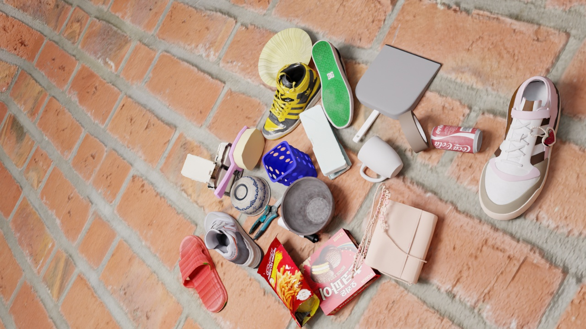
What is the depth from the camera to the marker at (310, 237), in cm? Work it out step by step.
Opposite edges: (277, 221), (318, 240)
Actual size across the line of sight ≈ 11.6 cm
Size in pixels = sqrt((318 - 277)^2 + (240 - 221)^2) = 45 px
Focal length ≈ 420 px
Distance from the camera = focal length * actual size / size in pixels = 420 * 11.6 / 45 = 108.3 cm
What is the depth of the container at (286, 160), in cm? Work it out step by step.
Opposite edges: (278, 144), (295, 180)
Actual size across the line of sight ≈ 10.4 cm
Size in pixels = sqrt((295 - 278)^2 + (180 - 144)^2) = 40 px
Distance from the camera = focal length * actual size / size in pixels = 420 * 10.4 / 40 = 109.2 cm
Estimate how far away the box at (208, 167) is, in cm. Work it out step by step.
Opposite edges: (188, 153), (239, 178)
Actual size across the line of sight ≈ 15.9 cm
Size in pixels = sqrt((239 - 188)^2 + (178 - 153)^2) = 57 px
Distance from the camera = focal length * actual size / size in pixels = 420 * 15.9 / 57 = 117.2 cm
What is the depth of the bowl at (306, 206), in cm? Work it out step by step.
Opposite edges: (305, 177), (305, 236)
Actual size across the line of sight ≈ 14.8 cm
Size in pixels = 236 - 177 = 59 px
Distance from the camera = focal length * actual size / size in pixels = 420 * 14.8 / 59 = 105.4 cm
